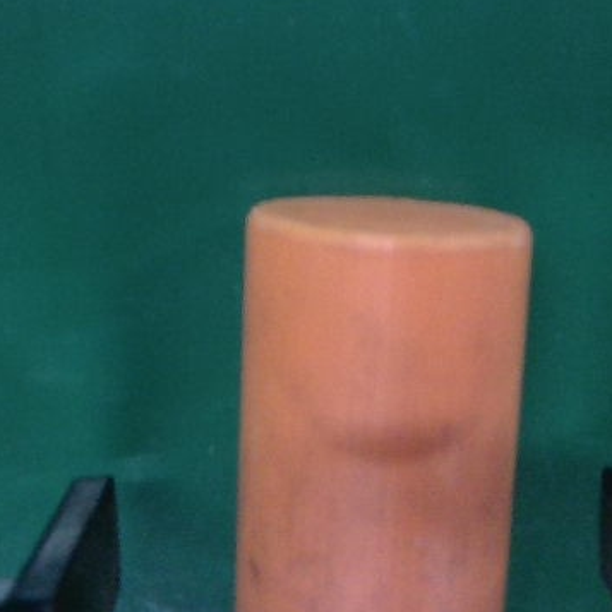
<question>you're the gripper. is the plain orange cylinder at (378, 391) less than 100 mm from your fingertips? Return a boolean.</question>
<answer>true</answer>
